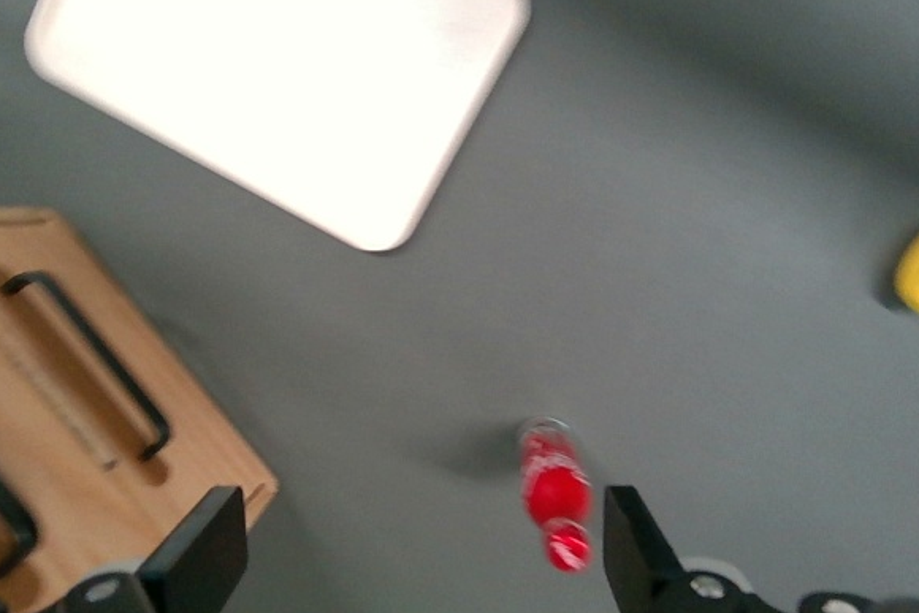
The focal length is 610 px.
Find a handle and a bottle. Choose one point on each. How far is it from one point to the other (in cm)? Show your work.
Handle: at (34, 276), depth ≈ 46.2 cm
Bottle: at (555, 485), depth ≈ 46.4 cm
Offset across the image ≈ 42.9 cm
Depth offset = 46.4 - 46.2 = 0.2 cm
Total distance = √(offset across the image² + depth offset²) = √(42.9² + 0.2²) = 42.9 cm
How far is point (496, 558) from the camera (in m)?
0.609
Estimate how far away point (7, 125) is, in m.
0.561
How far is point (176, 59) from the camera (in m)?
0.547
